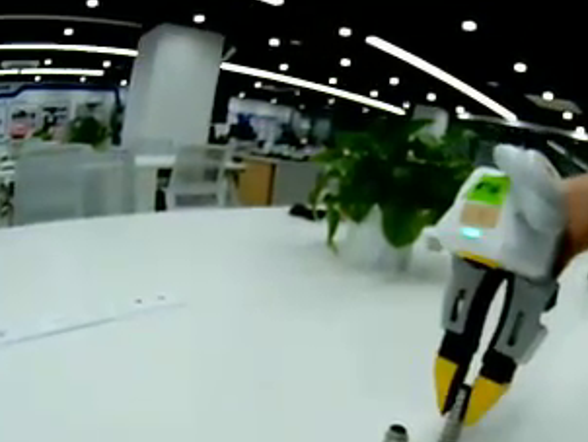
Tell me how far it is between the surface at (254, 404) and the surface at (497, 115). Give it in m. Return JSON.
=> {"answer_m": 5.865}
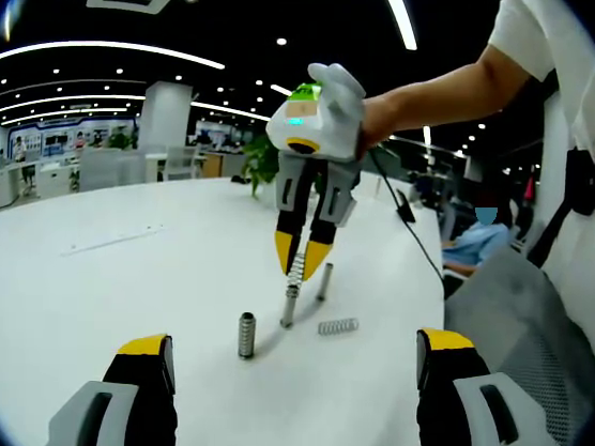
Tell me how far it is between the surface at (159, 179) and the surface at (371, 329). Give it in m. Return JSON.
=> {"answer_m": 3.040}
